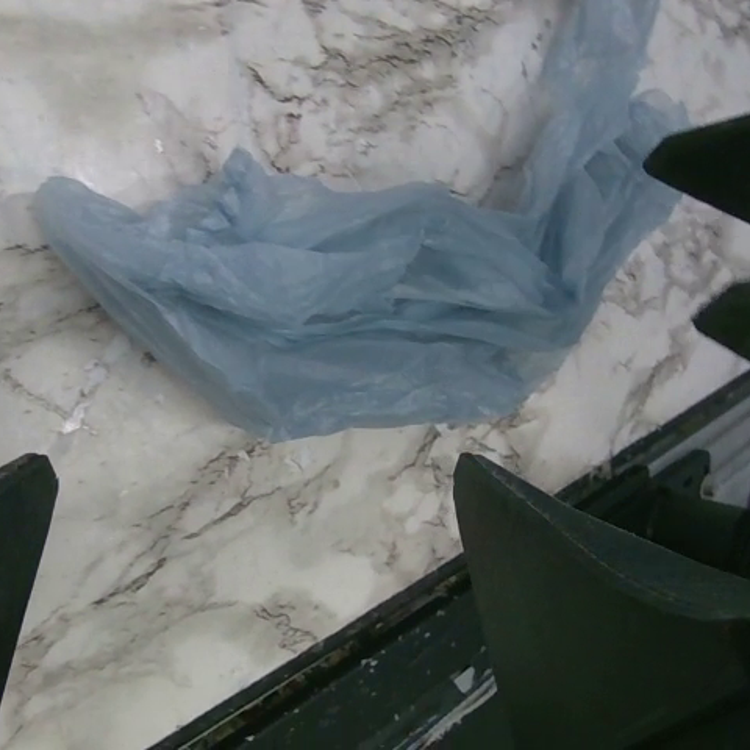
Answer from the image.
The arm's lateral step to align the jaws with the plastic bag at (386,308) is 4.8 cm right.
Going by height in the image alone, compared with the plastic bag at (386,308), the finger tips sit lower.
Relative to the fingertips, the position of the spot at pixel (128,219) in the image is higher.
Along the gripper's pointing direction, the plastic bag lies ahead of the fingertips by 11.2 cm.
